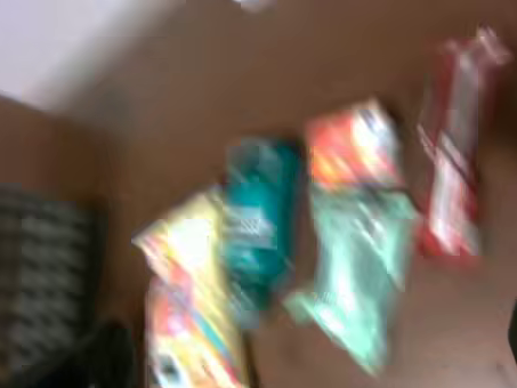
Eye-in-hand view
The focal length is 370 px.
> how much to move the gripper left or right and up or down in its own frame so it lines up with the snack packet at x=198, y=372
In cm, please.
left 10.9, down 22.1
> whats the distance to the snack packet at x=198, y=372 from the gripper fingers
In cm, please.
30.6
